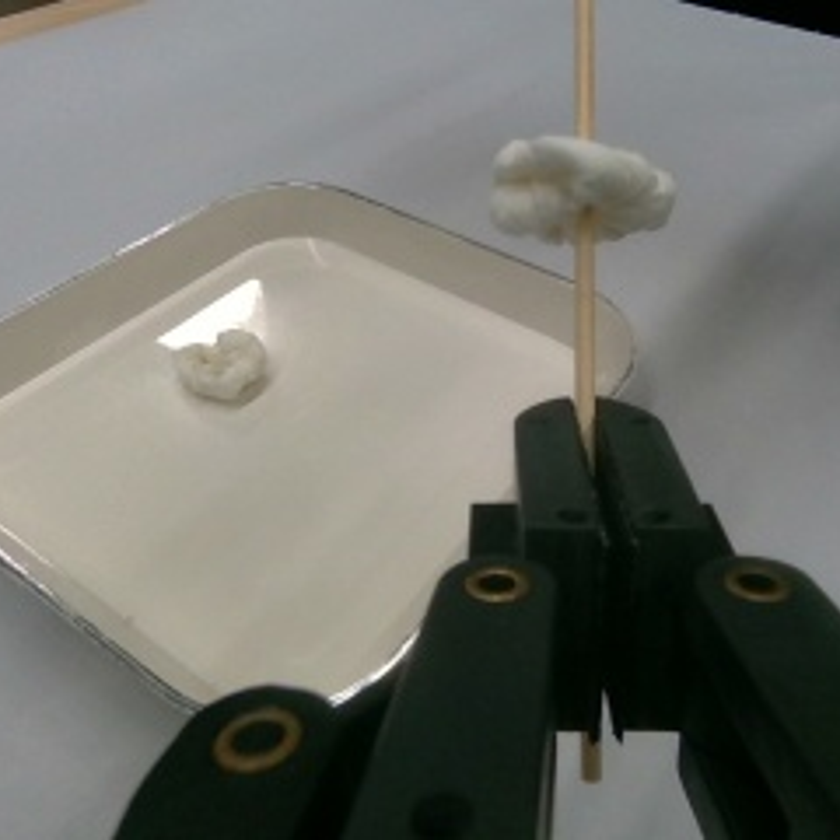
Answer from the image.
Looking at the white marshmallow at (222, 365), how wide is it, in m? 0.022 m
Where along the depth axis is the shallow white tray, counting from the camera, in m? 0.180 m
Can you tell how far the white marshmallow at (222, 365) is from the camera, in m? 0.205 m
